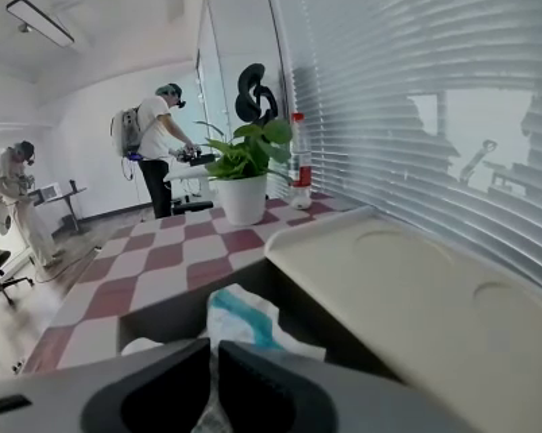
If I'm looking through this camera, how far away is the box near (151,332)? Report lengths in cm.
12.4 cm
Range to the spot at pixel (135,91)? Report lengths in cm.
277.2 cm
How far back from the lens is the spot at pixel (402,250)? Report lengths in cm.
16.7 cm
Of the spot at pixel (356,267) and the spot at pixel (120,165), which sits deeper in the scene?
the spot at pixel (120,165)
